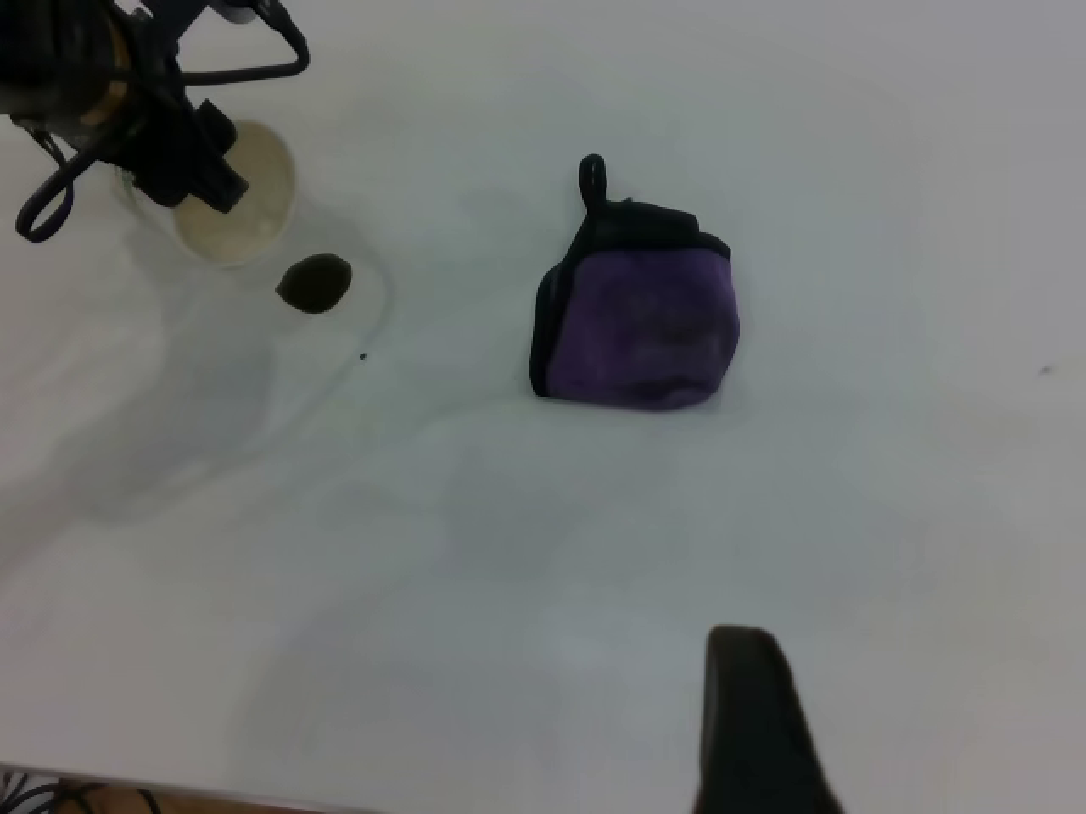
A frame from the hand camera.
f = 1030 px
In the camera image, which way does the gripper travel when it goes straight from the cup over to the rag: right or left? right
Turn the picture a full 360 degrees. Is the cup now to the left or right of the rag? left
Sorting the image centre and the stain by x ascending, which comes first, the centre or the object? the object
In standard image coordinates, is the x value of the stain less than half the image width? yes
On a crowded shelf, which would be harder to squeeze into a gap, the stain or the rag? the rag
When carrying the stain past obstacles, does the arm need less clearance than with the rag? yes
